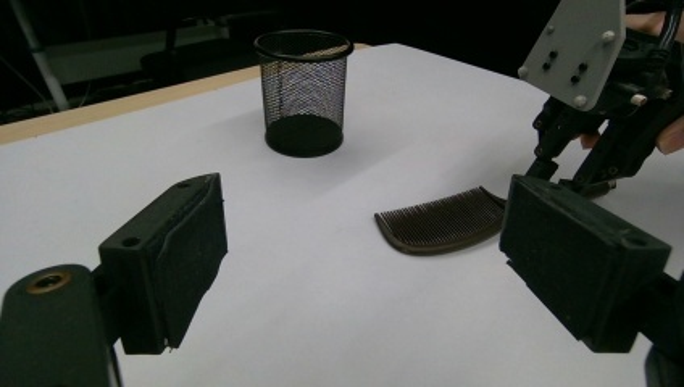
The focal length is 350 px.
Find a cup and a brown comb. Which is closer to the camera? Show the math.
Cup: pixel (310, 97), depth ≈ 31.2 cm
Brown comb: pixel (441, 226), depth ≈ 27.9 cm
Compare the depths: 27.9 < 31.2
Closer to the camera: brown comb
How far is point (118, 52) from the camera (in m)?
1.45
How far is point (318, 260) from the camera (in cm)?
24.8
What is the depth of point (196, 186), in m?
0.09
